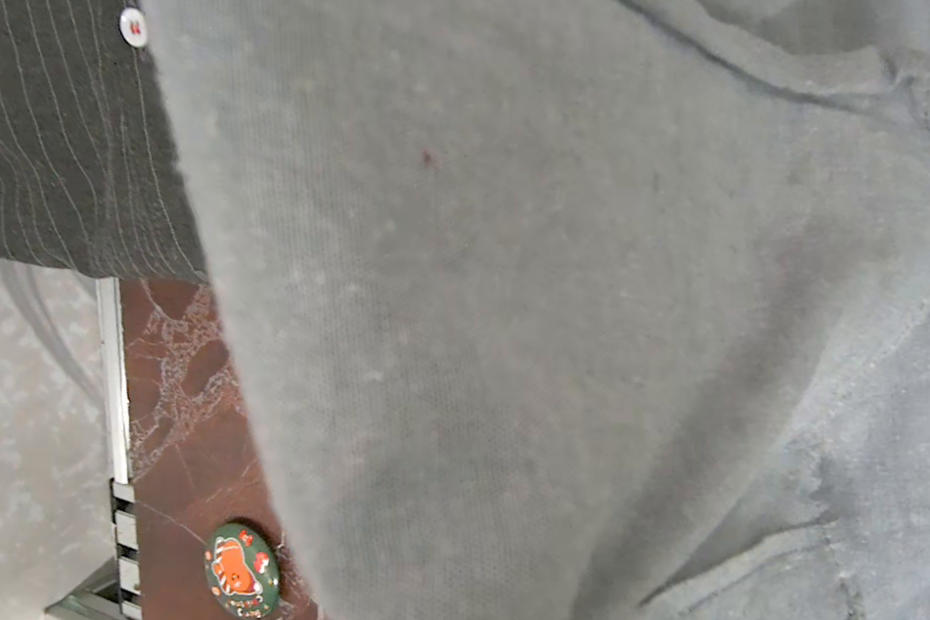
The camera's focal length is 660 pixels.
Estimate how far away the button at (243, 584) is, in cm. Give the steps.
Actual size ≈ 4.9 cm
Endpoints: (243, 523), (243, 618)
Size in the image = 618 - 523 = 95 px
Distance from the camera = focal length * actual size / size in the image = 660 * 4.9 / 95 = 34.0 cm
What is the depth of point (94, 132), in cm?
26.1
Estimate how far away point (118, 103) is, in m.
0.25
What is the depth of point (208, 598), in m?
0.37
